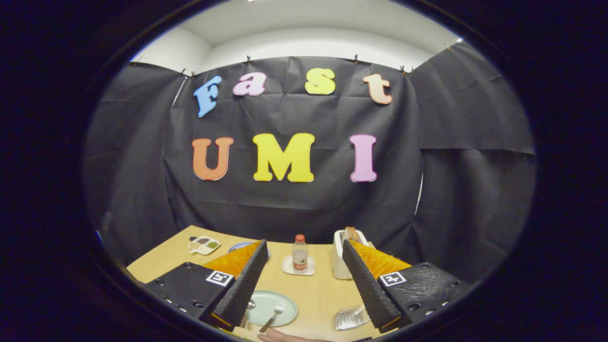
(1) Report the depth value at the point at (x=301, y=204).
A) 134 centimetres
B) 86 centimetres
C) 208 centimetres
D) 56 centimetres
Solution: B
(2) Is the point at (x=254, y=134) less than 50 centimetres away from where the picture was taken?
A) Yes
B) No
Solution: B
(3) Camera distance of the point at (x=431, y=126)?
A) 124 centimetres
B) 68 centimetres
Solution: B
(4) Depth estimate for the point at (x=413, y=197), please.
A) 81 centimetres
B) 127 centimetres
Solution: A
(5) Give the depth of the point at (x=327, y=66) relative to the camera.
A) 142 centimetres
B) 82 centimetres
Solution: B
